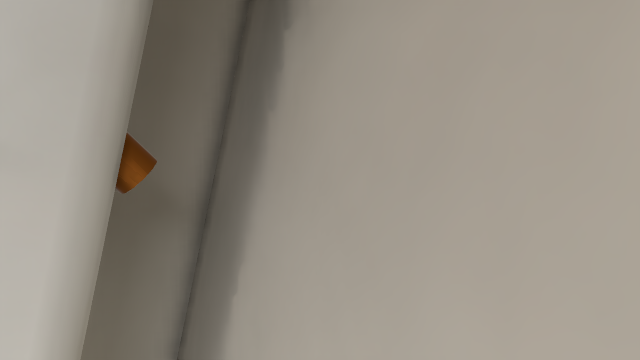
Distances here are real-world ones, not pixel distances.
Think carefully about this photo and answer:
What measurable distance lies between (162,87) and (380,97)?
0.493 m

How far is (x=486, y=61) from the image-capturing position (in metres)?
0.205

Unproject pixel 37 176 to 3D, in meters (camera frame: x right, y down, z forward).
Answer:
(-0.232, -0.003, 0.371)

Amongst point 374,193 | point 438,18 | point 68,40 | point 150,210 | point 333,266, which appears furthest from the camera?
point 150,210

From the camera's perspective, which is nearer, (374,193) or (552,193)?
(552,193)

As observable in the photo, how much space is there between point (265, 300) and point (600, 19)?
13.14 inches

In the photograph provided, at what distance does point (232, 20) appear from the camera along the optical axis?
2.356ft

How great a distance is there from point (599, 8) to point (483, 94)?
55 millimetres

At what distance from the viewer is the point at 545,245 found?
0.161m

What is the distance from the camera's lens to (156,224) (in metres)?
0.697

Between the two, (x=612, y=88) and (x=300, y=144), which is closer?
(x=612, y=88)

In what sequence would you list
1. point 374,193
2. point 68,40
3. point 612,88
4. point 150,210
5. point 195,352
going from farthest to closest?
1. point 150,210
2. point 195,352
3. point 68,40
4. point 374,193
5. point 612,88

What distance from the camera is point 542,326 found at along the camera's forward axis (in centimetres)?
15.6

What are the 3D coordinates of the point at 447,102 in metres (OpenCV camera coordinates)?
(0.064, -0.039, 0.225)

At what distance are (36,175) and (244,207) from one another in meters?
0.217

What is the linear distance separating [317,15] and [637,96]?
1.065 ft

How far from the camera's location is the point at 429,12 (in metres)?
0.254

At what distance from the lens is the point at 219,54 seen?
0.714 m

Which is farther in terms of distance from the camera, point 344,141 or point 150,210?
point 150,210

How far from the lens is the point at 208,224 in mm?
695

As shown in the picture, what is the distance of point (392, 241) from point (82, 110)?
0.953ft

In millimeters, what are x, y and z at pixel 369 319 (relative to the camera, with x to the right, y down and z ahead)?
(28, 78, 252)

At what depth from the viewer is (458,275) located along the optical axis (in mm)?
197
